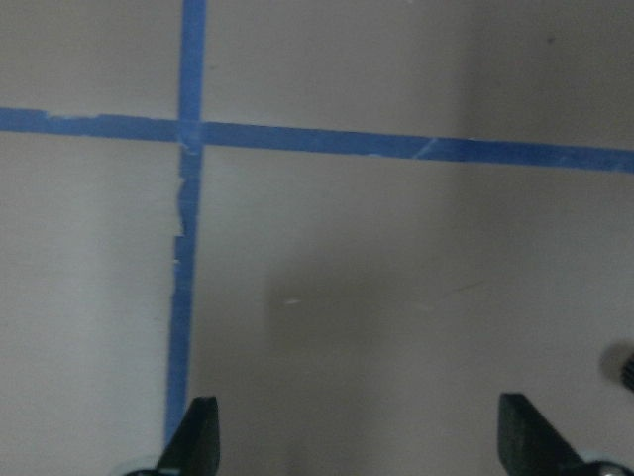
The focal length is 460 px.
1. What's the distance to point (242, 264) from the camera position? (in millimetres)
The depth is 212 millimetres.
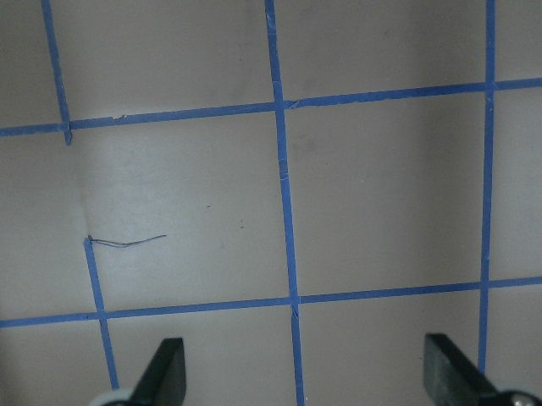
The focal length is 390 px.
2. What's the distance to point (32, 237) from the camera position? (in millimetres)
The depth is 481 millimetres.
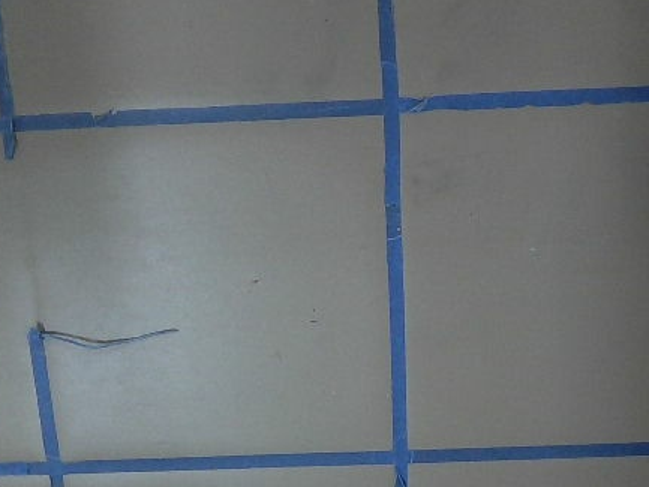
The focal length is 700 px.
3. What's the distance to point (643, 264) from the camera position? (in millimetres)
The depth is 449 millimetres.
